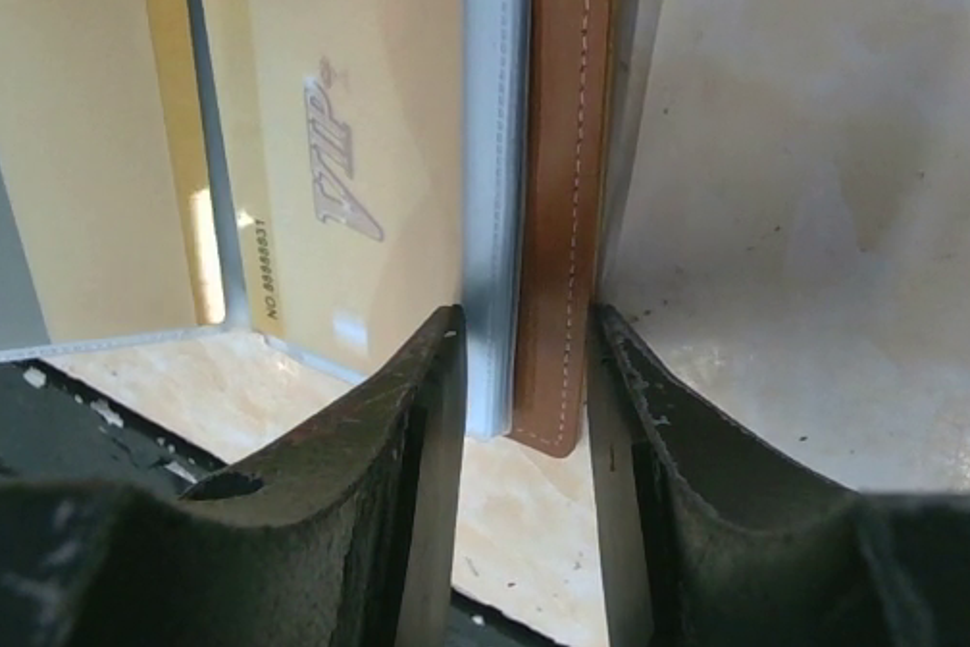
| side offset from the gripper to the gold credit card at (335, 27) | 3.0 cm to the left |
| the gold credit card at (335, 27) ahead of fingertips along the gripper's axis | 2.8 cm |
